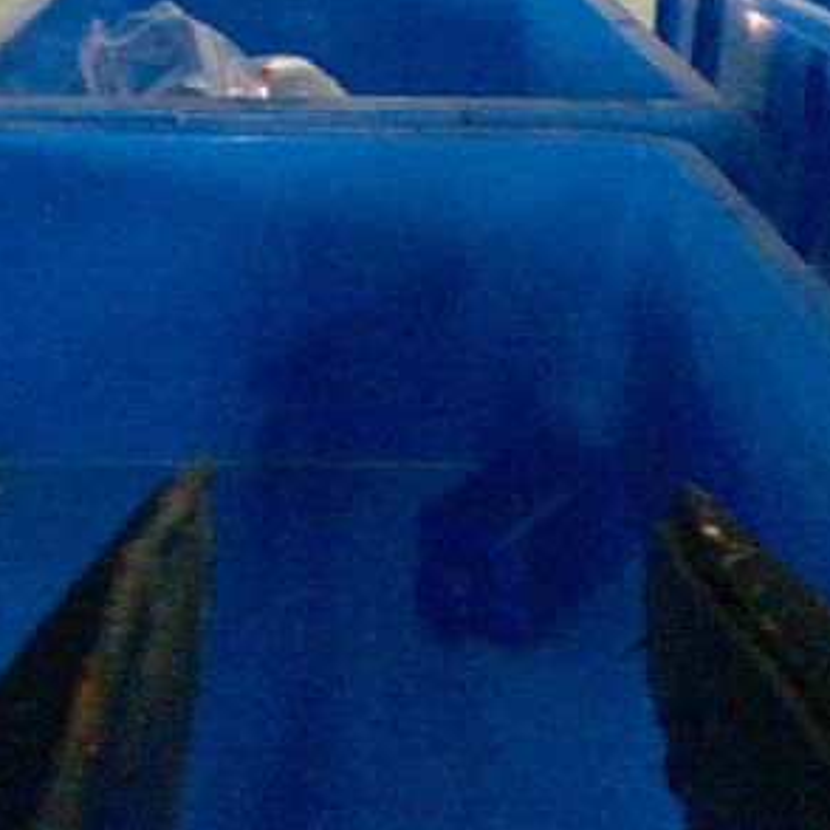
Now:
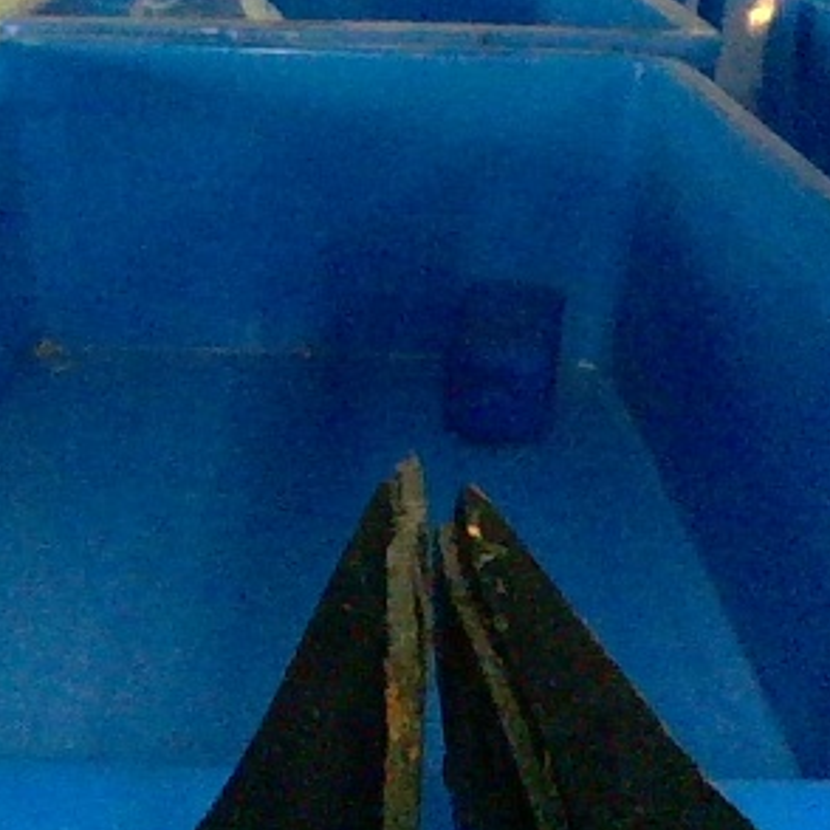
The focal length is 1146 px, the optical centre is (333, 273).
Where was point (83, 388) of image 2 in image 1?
[23, 515]
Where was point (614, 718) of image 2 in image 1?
on the gripper
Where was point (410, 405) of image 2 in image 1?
[389, 531]
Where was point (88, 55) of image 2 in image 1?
[18, 145]
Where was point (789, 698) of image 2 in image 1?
out of view
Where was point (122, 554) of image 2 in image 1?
hidden
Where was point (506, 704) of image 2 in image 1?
on the gripper
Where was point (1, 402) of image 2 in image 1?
out of view
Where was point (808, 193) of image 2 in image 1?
out of view
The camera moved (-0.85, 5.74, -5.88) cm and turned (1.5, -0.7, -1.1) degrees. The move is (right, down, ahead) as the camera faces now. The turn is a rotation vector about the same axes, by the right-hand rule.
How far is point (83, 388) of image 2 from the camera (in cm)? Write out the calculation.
In image 1: (23, 515)
Lens distortion: small
Corrected for the turn = (23, 515) rotated by (-1.5, 0.7, 1.1) degrees = (31, 540)
Disparity in y = 540 - 388 = 152 px
Pixels from centre = 540 - 273 = 267 px
Depth = (focal length · move down - pixels from centre · move ahead) / disparity = (1146 · 5.74 - 267 · (-5.88)) / 152 = (6578.04 - (-1569.96)) / 152 = 8148 / 152 = 53.6 cm
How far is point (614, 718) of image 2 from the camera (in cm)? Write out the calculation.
In image 1: it moves with the camera, so can't triangulate
Depth by eye ≈ 7.3 cm
